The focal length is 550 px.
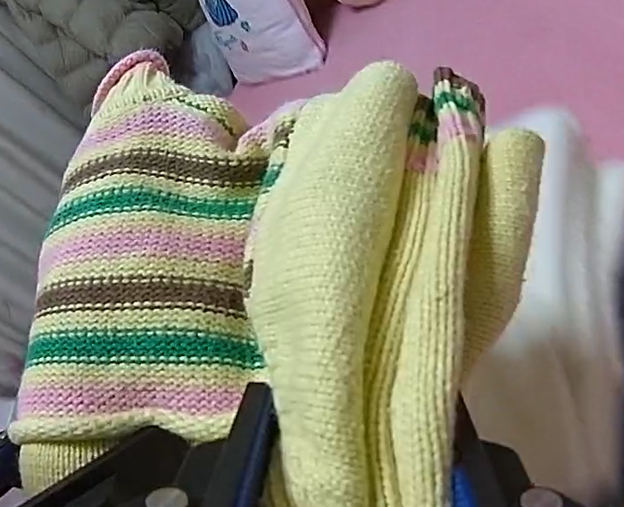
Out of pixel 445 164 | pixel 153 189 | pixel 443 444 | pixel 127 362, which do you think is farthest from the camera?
pixel 153 189

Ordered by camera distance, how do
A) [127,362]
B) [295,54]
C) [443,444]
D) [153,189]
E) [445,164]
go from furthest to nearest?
[295,54]
[153,189]
[127,362]
[445,164]
[443,444]

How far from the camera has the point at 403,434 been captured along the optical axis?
87 millimetres

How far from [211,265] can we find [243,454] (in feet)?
0.223

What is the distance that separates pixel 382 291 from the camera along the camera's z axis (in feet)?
0.340

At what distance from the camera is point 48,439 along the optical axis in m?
0.126

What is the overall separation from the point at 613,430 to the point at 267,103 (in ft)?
3.470

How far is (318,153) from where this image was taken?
0.391 ft

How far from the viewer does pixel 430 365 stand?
92mm

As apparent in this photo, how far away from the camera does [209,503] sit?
0.077m

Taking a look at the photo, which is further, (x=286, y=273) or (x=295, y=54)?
(x=295, y=54)

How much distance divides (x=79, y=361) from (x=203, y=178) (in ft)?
0.210

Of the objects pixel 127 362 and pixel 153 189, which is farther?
pixel 153 189

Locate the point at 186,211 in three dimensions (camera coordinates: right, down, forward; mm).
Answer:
(-36, -12, 154)

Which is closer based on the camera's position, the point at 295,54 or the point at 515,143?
the point at 515,143

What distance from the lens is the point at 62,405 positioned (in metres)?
0.129

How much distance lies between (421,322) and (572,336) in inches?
8.31

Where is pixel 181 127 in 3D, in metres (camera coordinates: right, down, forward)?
(-0.041, -0.040, 0.166)

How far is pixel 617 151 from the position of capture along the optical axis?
45.1 centimetres

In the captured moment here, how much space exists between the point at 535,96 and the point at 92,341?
57.5cm

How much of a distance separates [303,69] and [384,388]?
44.08 inches

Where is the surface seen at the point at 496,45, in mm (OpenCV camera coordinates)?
(251, -288, 684)

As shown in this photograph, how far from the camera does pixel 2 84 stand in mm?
1671
